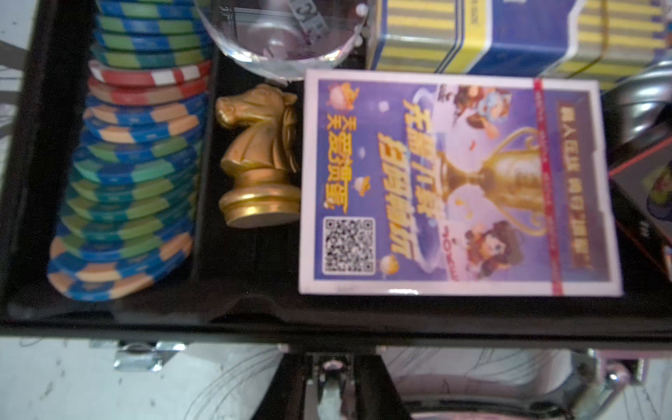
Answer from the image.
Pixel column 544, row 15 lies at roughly 7 cm from the camera.
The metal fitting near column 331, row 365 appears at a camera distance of 7 cm.
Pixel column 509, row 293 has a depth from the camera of 6 cm.
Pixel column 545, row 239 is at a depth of 7 cm.
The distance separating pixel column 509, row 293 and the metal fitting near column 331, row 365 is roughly 5 cm.
